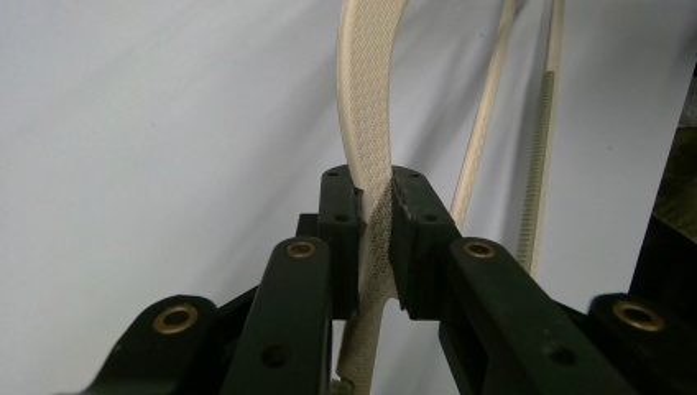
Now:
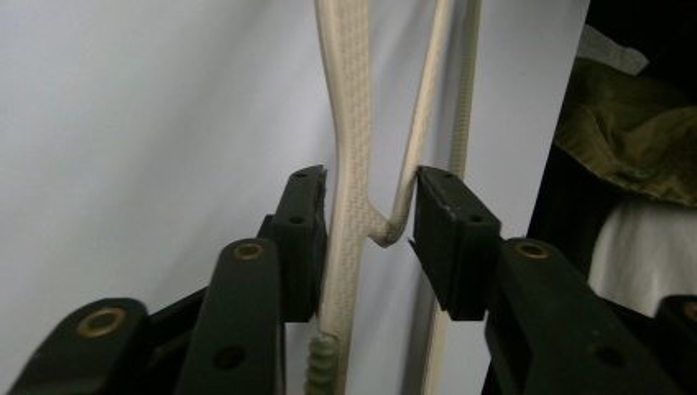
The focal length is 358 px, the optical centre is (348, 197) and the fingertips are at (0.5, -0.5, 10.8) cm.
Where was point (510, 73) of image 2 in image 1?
[595, 146]
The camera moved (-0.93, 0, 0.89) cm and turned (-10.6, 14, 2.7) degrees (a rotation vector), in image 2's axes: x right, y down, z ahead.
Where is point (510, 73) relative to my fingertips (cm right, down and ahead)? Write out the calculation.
In image 1: (595, 146)
Lens distortion: small
Without the rotation = (595, 146) rotated by (10.6, -14, -2.7) degrees = (486, 78)
Shift in x = 486 - 510 = -24 px
Pixels from centre = 486 - 348 = 138 px
Depth = (focal length · move right - pixels from centre · move ahead) / shift = (358 · (-0.93) - 138 · 0.89) / (-24) = (-332.94 - 122.82) / (-24) = -455.76 / (-24) = 19.0 cm
Right of the camera ≈ 8.7 cm
Down from the camera ≈ -6.7 cm
From the fingertips = (right, down, depth) - fingertips = (8.7, -6.7, 19.0) - (0.5, -0.5, 10.8) = (8.2, -6.2, 8.2) cm
Is that point where the fingertips would close? no
